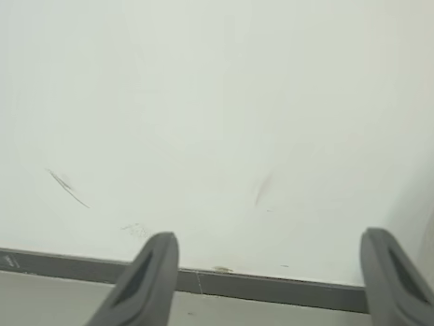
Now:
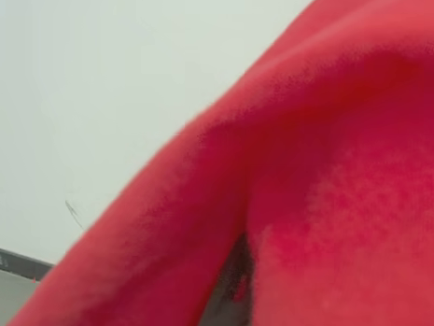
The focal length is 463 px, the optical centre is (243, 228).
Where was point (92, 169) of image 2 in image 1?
[68, 125]
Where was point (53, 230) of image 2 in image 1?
[50, 213]
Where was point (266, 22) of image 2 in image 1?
out of view
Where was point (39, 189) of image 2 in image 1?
[18, 166]
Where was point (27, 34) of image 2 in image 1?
out of view
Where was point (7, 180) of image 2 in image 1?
out of view
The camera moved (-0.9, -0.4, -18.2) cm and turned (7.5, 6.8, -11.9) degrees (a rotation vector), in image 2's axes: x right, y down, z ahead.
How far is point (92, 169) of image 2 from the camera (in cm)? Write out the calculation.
In image 1: (68, 125)
Lens distortion: small
Corrected for the turn = (68, 125) rotated by (-7.5, -6.8, 11.9) degrees = (28, 143)
Parallax in x = 28 - 92 = -64 px
Pixels from centre = 28 - 243 = -215 px
Depth = (focal length * move right - pixels from centre * move ahead) / parallax = (463 * (-0.9) - (-215) * (-18.2)) / (-64) = (-416.7 - 3913) / (-64) = -4329.7 / (-64) = 67.7 cm
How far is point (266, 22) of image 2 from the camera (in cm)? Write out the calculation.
In image 1: out of view, so can't triangulate
Depth ~ 50.2 cm
